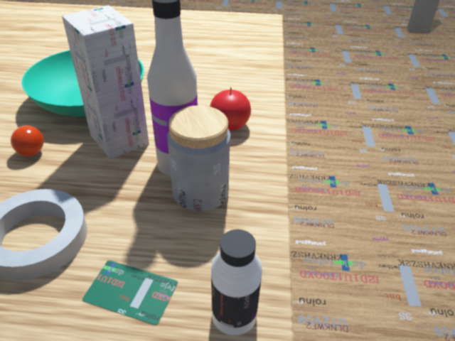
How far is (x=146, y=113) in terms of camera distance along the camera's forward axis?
0.69 m

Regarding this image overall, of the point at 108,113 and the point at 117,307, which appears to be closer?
the point at 117,307

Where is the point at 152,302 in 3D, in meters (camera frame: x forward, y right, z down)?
(0.436, -0.077, 0.136)

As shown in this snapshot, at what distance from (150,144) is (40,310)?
0.28m

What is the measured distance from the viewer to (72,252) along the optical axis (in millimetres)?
473

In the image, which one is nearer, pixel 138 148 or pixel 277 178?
pixel 277 178

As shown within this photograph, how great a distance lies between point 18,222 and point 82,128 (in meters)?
0.20

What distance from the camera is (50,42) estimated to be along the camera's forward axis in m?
0.89

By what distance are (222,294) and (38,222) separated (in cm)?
27.2

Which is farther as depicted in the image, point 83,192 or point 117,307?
point 83,192

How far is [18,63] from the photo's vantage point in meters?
0.81

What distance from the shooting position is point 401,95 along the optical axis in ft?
7.10

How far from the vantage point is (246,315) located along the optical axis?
39.1cm

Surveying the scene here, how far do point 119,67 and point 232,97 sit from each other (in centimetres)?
17.2

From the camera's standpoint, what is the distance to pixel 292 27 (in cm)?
277.9

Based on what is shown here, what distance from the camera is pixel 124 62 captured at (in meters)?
0.53

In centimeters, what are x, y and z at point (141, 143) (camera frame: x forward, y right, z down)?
(62.3, -12.7, -4.0)
